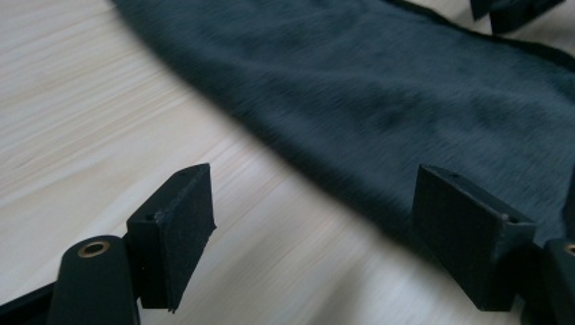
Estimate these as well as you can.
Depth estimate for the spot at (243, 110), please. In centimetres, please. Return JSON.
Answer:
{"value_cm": 16.3}
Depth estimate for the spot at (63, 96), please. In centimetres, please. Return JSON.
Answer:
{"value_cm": 16.0}
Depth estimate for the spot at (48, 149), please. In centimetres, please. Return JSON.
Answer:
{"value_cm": 14.1}
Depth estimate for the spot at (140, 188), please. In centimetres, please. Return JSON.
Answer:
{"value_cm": 13.5}
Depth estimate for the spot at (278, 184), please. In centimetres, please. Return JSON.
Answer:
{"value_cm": 14.3}
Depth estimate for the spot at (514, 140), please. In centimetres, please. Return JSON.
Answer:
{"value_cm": 16.9}
